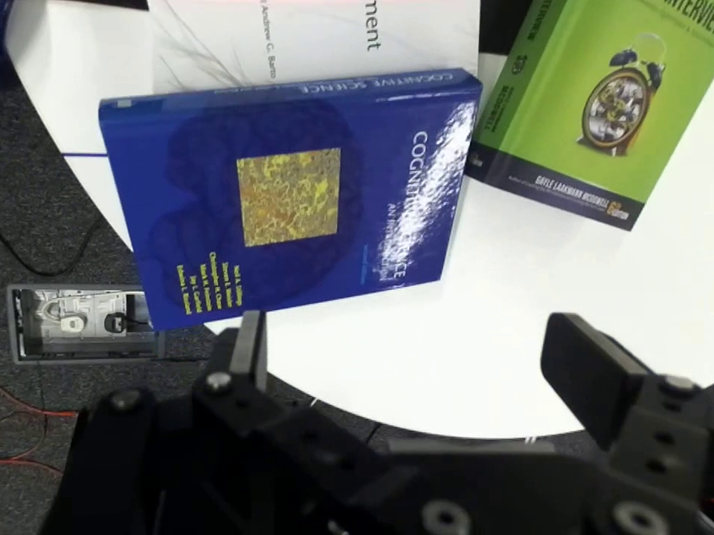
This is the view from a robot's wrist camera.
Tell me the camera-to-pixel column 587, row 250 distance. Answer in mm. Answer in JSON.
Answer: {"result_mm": 564}
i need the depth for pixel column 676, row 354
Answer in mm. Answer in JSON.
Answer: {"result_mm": 678}
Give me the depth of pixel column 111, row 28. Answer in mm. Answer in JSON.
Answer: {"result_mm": 342}
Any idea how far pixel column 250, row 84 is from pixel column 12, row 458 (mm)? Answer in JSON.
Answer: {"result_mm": 1301}
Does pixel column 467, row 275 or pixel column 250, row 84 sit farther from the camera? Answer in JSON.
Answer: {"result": "pixel column 467, row 275"}
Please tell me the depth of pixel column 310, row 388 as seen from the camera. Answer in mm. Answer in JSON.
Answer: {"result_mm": 519}
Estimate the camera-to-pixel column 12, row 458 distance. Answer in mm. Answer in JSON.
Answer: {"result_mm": 1195}
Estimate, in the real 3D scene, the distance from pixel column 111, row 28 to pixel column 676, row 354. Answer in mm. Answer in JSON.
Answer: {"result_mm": 713}
